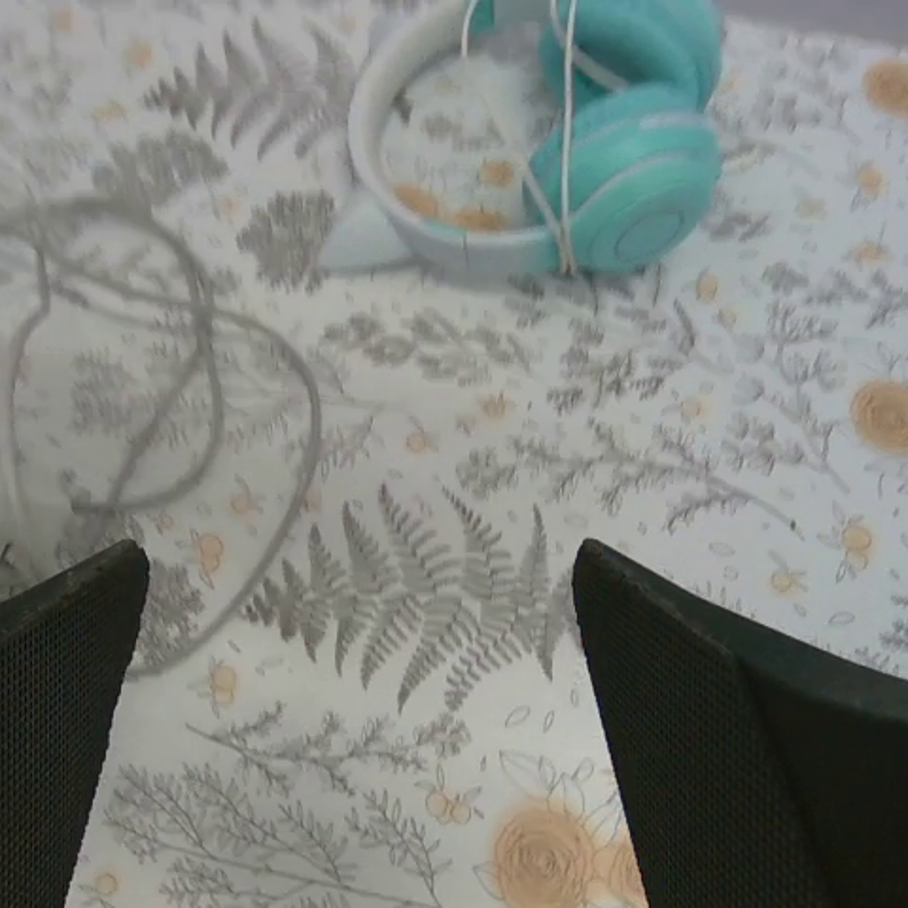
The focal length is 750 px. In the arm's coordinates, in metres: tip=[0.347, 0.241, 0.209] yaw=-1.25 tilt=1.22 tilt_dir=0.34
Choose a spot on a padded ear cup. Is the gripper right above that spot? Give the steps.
Padded ear cup: at (647, 152)
Spot straight below the gripper: (382, 653)
Gap right in the picture ≈ 0.117 m
Gap up in the picture ≈ 0.200 m
Picture right, in the arm's axes = (cos(yaw), sin(yaw)) = (cos(-1.25), sin(-1.25)) = (0.315, -0.949)
Picture up, in the arm's axes = (-sin(yaw), cos(yaw)) = (0.949, 0.315)
Move = gap right · picture right + gap up · picture up = 0.117 · (0.315, -0.949) + 0.200 · (0.949, 0.315) = (0.227, -0.048) m
Goal = tip + move = (0.347, 0.241) + (0.227, -0.048) = (0.574, 0.193) m
Distance to move = √(0.227² + (-0.048)²) = 0.232 m
Lined up (within 0.02 m)? 0.232 ≥ 0.02, so no
